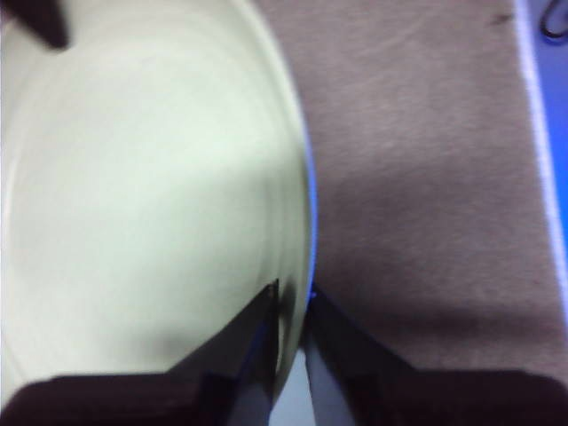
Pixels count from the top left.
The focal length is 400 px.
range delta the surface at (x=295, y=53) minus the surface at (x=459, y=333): 8 cm
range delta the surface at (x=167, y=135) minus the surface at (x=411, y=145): -6 cm
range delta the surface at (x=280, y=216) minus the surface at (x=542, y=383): 9 cm
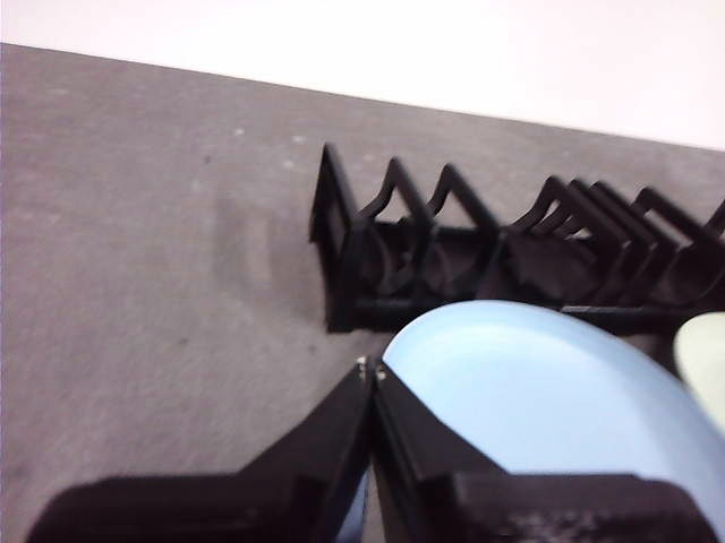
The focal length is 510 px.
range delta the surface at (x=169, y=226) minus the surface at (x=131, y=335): 9 cm
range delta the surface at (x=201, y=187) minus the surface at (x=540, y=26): -32 cm
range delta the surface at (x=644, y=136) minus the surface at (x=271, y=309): 59 cm
